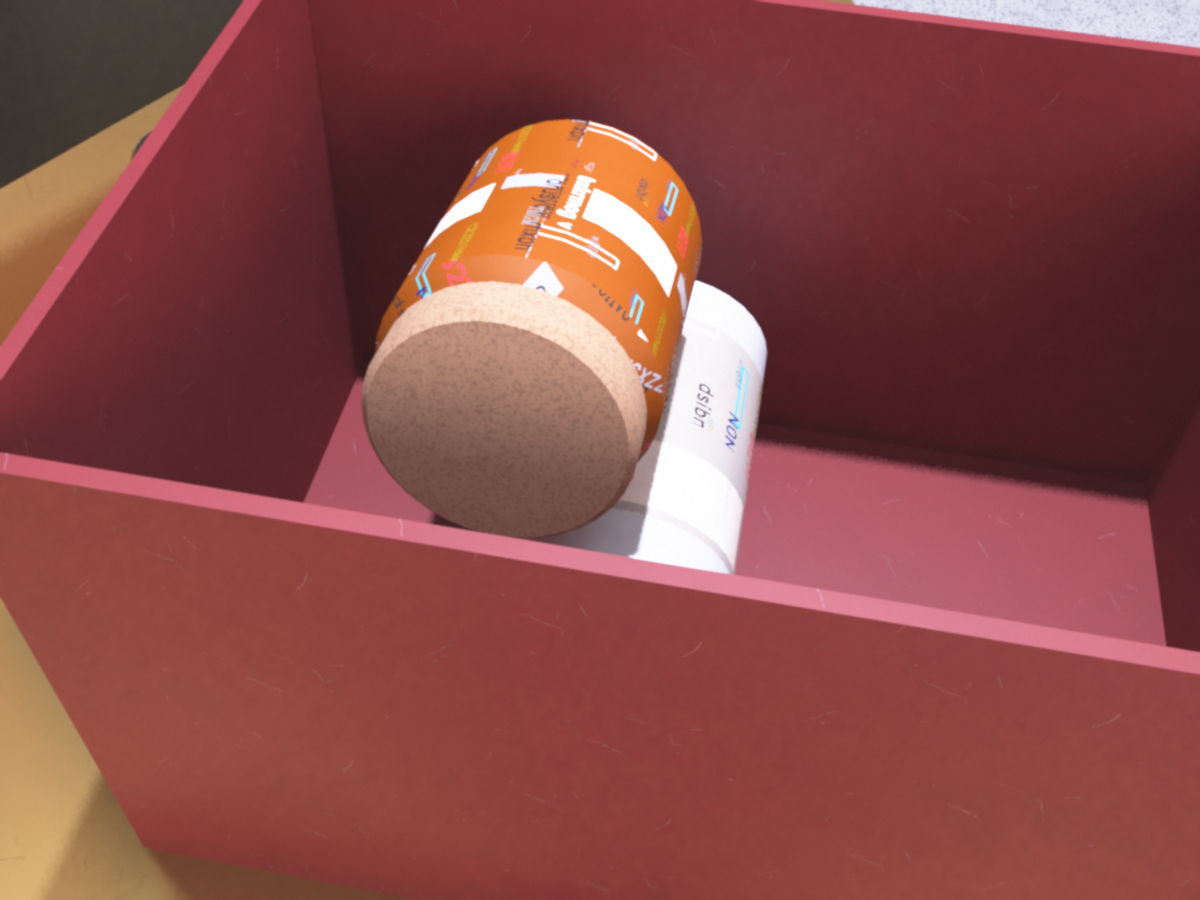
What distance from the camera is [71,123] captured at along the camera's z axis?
421 millimetres

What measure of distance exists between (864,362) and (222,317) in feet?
0.705

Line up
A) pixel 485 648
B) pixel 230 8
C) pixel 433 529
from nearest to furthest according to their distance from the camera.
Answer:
1. pixel 433 529
2. pixel 485 648
3. pixel 230 8

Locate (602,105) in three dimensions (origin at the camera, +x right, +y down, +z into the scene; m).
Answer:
(0.001, -0.103, 0.379)

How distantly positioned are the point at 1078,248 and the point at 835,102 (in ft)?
0.295

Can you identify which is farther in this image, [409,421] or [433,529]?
[409,421]

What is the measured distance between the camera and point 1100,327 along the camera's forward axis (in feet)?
1.338

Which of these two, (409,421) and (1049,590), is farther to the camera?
(1049,590)

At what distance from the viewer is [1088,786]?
243 mm

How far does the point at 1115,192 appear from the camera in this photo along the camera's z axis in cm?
37.0

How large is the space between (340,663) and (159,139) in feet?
0.431

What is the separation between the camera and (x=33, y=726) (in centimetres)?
38.3

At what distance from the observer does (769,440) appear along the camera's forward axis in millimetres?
465

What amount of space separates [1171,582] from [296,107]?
0.315 m

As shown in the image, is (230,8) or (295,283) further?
(230,8)

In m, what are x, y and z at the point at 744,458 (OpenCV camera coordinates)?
(0.042, 0.002, 0.373)

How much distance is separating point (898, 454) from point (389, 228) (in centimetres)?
19.8

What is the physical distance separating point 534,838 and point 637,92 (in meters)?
0.212

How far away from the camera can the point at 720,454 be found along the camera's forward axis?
1.182 feet

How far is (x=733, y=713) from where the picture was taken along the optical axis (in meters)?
0.247

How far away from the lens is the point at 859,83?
1.176 feet

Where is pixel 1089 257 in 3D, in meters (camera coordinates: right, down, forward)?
(0.150, -0.059, 0.389)

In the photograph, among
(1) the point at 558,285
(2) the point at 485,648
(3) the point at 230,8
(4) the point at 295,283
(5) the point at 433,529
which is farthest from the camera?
(3) the point at 230,8
